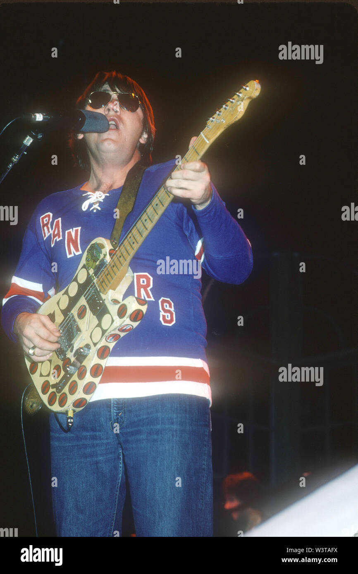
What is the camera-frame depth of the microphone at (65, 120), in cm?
138.3
